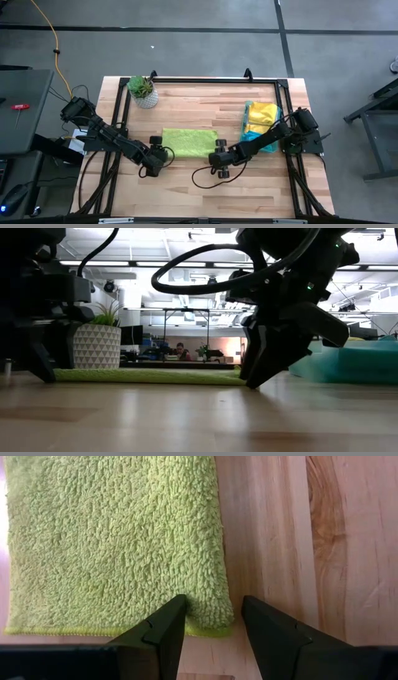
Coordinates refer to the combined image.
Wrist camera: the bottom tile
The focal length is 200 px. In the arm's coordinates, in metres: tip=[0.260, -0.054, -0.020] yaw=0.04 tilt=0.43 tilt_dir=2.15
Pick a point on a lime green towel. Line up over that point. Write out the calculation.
Lime green towel: pixel (112, 543)
Spot straight below the gripper: (218, 604)
Offset right in the image ≈ -0.064 m
Offset up in the image ≈ 0.036 m
Image right, in the arm's axes = (cos(yaw), sin(yaw)) = (cos(0.04), sin(0.04)) = (0.999, 0.040)
Image up, in the arm's axes = (-sin(yaw), cos(yaw)) = (-0.040, 0.999)
Move = offset right × image right + offset up × image up = -0.064 × (0.999, 0.040) + 0.036 × (-0.040, 0.999) = (-0.065, 0.033) m
Target = tip + move = (0.260, -0.054) + (-0.065, 0.033) = (0.195, -0.021) m
Distance to move = √((-0.065)² + 0.033²) = 0.073 m
Already lined up (within 0.02 m)? 0.073 ≥ 0.02, so no
